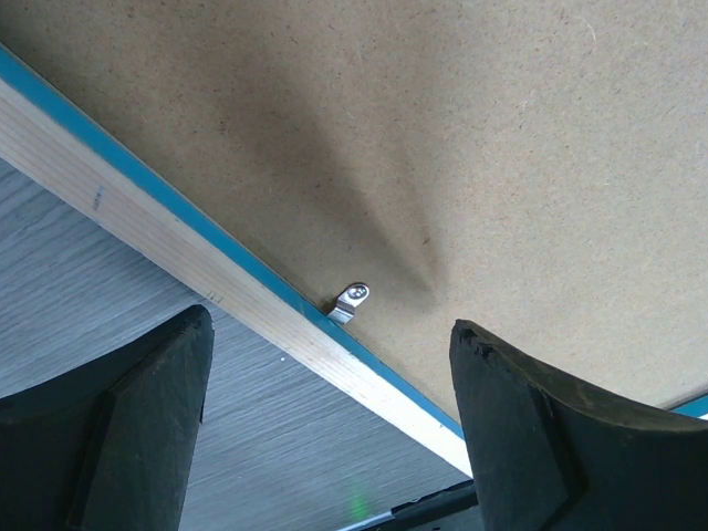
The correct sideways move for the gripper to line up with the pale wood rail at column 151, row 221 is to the left.
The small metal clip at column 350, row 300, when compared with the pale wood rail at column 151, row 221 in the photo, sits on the right.
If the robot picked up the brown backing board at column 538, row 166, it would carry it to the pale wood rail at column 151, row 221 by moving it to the left in the frame.
